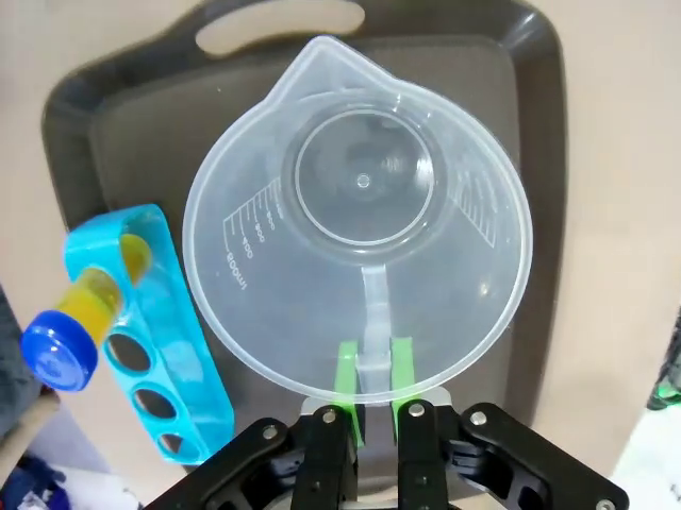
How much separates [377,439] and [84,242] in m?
0.257

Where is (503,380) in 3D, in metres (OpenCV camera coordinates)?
(0.125, 0.093, 0.274)

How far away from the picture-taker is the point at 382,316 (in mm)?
155

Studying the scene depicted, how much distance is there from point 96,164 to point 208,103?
8.0 centimetres

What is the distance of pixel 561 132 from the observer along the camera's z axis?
6.91 inches

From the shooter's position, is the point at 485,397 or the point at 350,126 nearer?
the point at 350,126

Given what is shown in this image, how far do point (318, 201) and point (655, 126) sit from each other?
24.7cm

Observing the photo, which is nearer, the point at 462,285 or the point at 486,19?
the point at 462,285

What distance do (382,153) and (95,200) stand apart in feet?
0.553

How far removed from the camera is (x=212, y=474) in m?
0.084

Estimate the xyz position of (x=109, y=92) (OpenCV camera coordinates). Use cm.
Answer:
(-13.3, -9.6, 17.7)

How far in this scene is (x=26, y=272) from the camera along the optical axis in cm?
22.7

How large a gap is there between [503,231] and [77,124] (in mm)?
224

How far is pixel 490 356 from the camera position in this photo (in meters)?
0.263

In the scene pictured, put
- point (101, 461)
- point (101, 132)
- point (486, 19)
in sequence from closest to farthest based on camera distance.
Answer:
point (486, 19) < point (101, 132) < point (101, 461)

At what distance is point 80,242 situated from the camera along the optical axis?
0.161m

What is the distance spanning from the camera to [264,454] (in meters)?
0.092

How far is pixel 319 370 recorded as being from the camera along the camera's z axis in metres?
0.120

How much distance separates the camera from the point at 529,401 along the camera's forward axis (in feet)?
0.843

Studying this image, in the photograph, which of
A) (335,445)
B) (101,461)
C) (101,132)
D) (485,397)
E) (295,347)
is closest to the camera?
(335,445)

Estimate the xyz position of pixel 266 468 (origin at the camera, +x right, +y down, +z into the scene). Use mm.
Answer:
(-20, 55, 92)

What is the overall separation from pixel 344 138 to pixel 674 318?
349 mm

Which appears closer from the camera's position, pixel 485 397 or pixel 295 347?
pixel 295 347
